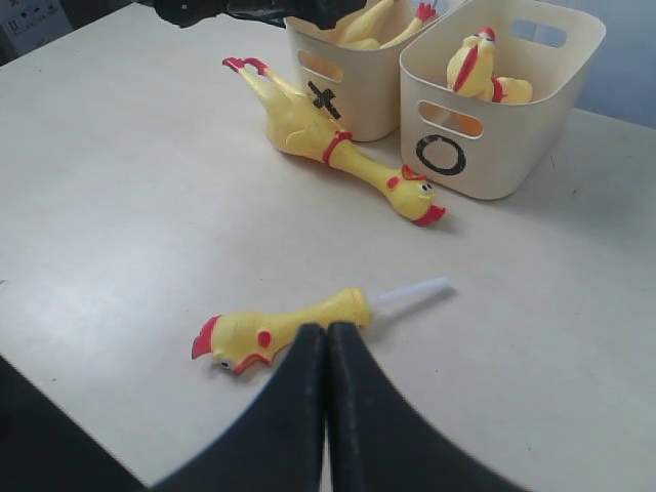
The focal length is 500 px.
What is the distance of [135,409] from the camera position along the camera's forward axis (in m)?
0.457

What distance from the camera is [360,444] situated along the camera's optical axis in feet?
0.228

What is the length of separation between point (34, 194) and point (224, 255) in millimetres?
292

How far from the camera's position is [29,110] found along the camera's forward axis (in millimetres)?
809

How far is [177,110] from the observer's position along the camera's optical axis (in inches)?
30.92

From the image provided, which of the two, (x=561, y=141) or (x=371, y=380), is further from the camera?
(x=561, y=141)

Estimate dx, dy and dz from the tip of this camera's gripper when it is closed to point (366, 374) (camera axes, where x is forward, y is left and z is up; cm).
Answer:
(-2.9, -0.8, 0.5)

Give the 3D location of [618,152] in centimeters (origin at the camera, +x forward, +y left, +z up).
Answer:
(66.4, -38.1, 9.4)

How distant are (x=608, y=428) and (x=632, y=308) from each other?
13.5 centimetres

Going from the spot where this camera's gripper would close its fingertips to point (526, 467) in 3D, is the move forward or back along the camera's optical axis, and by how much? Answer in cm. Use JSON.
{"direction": "forward", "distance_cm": 28.4}

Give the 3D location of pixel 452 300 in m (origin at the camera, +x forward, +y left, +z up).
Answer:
(0.517, -0.129, -0.078)

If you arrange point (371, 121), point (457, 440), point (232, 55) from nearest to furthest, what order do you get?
1. point (457, 440)
2. point (371, 121)
3. point (232, 55)

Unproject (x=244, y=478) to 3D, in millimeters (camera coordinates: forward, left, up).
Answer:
(61, 10, -30)

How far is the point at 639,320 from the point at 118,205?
0.597m

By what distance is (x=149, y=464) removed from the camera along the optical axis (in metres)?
0.423

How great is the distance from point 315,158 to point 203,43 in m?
0.444

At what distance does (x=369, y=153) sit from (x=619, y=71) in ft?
1.461

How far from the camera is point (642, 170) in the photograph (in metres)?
0.636

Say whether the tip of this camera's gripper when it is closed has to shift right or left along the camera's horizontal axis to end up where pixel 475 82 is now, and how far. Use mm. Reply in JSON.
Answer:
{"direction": "right", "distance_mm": 130}

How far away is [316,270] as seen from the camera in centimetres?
55.3

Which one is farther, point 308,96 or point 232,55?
point 232,55

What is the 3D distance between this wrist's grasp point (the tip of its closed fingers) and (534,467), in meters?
0.366

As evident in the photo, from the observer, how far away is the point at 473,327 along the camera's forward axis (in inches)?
19.45

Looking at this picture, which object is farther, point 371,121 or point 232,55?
point 232,55

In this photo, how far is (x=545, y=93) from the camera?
2.355ft

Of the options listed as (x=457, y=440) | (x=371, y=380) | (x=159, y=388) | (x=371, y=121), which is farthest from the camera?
(x=371, y=121)
